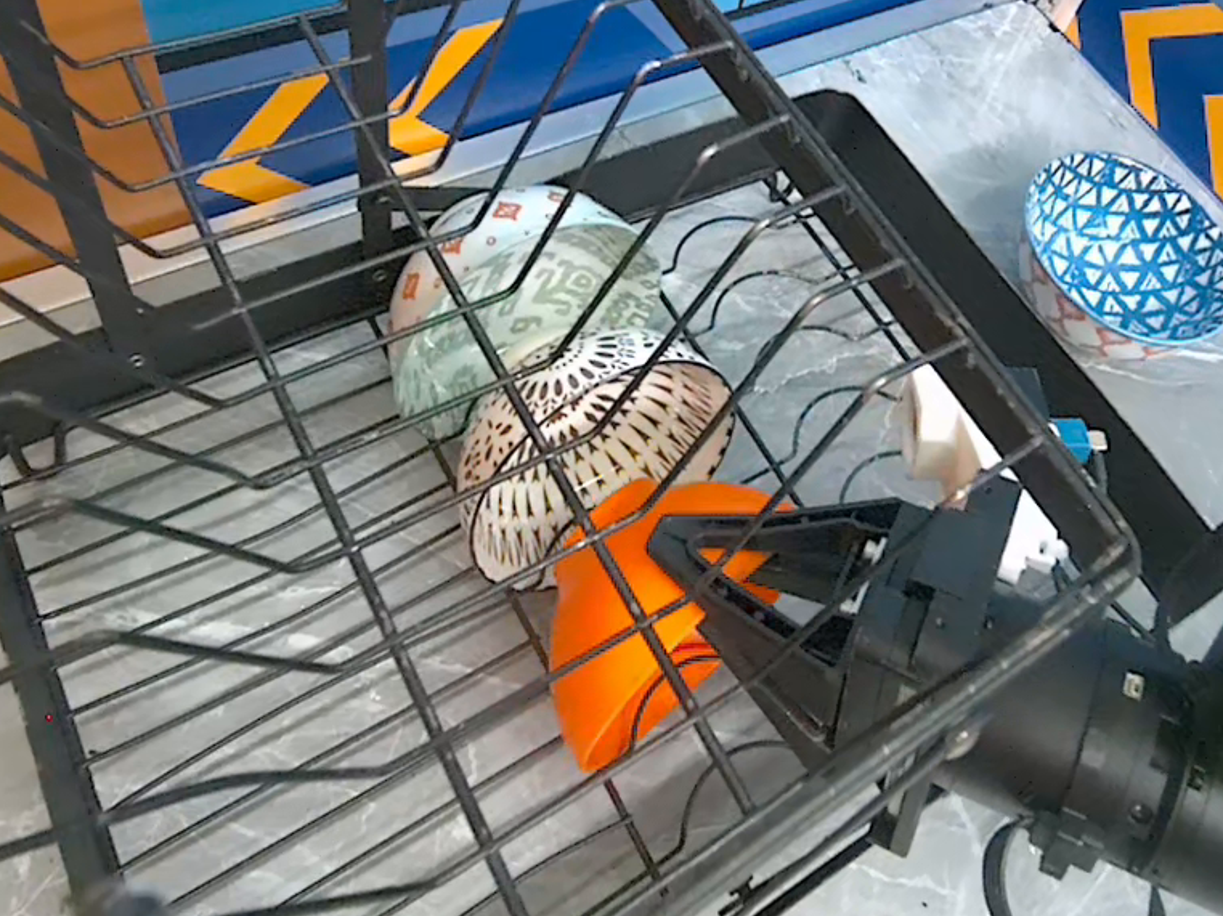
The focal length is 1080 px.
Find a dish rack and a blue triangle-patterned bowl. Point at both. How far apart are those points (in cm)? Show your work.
Dish rack: at (166, 490), depth ≈ 43.4 cm
Blue triangle-patterned bowl: at (1129, 249), depth ≈ 59.8 cm
Difference in the image plane ≈ 46.2 cm
Depth difference = 59.8 - 43.4 = 16.4 cm
Distance = √(difference in the image plane² + depth difference²) = √(46.2² + 16.4²) = 49.0 cm
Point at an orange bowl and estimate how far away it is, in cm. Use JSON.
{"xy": [615, 697], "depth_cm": 35.3}
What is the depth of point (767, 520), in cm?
33.3
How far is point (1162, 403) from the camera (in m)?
0.575
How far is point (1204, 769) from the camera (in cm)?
26.0
